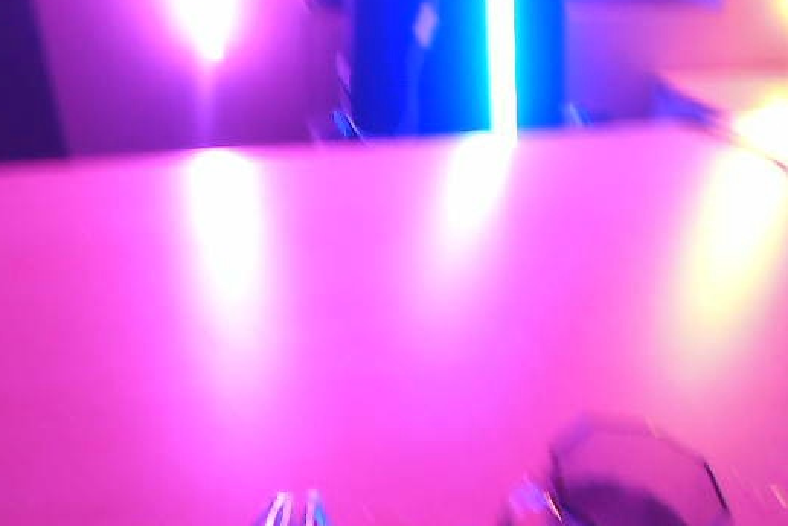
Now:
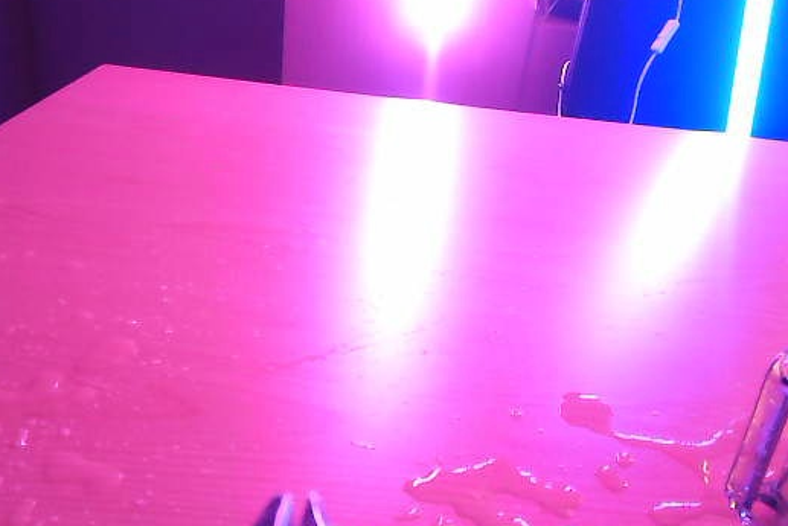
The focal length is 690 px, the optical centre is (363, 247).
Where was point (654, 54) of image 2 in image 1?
[422, 48]
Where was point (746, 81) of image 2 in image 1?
[507, 61]
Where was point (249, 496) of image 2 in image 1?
out of view
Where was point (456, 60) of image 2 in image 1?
[244, 68]
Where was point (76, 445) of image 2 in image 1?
out of view
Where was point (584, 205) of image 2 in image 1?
[370, 264]
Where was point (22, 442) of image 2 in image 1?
out of view
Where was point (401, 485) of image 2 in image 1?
out of view
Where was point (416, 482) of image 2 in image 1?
out of view
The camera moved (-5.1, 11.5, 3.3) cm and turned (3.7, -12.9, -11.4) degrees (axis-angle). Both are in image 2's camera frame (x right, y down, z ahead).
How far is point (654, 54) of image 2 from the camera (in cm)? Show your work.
In image 1: (422, 48)
Lens distortion: small
With the camera's turn undone = (422, 48) rotated by (-3.7, 12.9, 11.4) degrees = (617, 118)
Disparity in y = 118 - 54 = 64 px
Pixels from centre = 118 - 247 = -129 px
Depth = (focal length * move down - pixels from centre * move ahead) / disparity = (690 * 11.5 - (-129) * 3.3) / 64 = (7935 - (-425.7)) / 64 = 8360.7 / 64 = 130.6 cm
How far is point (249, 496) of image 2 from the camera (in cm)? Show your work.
In image 1: out of view, so can't triangulate
Depth by eye ≈ 30.0 cm
